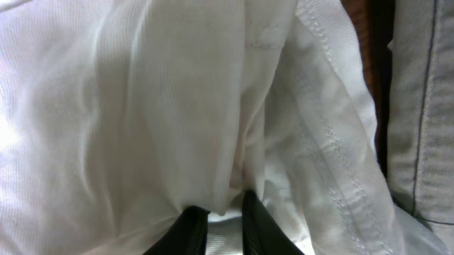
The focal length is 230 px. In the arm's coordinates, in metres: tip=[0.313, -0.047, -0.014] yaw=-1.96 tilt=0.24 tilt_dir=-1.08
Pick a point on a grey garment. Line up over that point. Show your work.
Grey garment: at (421, 95)
Where the gripper would land: (224, 210)
Gap right in the image ≈ 0.062 m
Gap up in the image ≈ 0.048 m
Image right, in the arm's axes = (cos(yaw), sin(yaw)) = (cos(-1.96), sin(-1.96)) = (-0.379, -0.925)
Image up, in the arm's axes = (-sin(yaw), cos(yaw)) = (0.925, -0.379)
Move = gap right × image right + gap up × image up = 0.062 × (-0.379, -0.925) + 0.048 × (0.925, -0.379) = (0.021, -0.076) m
Goal = tip + move = (0.313, -0.047) + (0.021, -0.076) = (0.334, -0.123) m
Length of the move = √(0.021² + (-0.076)²) = 0.079 m
Lined up already (within 0.02 m)? 0.079 ≥ 0.02, so no
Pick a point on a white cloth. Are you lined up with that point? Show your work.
White cloth: at (152, 126)
Where the gripper would land: (224, 210)
Gap right in the image ≈ -0.026 m
Gap up in the image ≈ 0.037 m
Image right, in the arm's axes = (cos(yaw), sin(yaw)) = (cos(-1.96), sin(-1.96)) = (-0.379, -0.925)
Image up, in the arm's axes = (-sin(yaw), cos(yaw)) = (0.925, -0.379)
Move = gap right × image right + gap up × image up = -0.026 × (-0.379, -0.925) + 0.037 × (0.925, -0.379) = (0.044, 0.010) m
Goal = tip + move = (0.313, -0.047) + (0.044, 0.010) = (0.357, -0.037) m
Length of the move = √(0.044² + 0.010²) = 0.045 m
Lined up (within 0.02 m)? 0.045 ≥ 0.02, so no
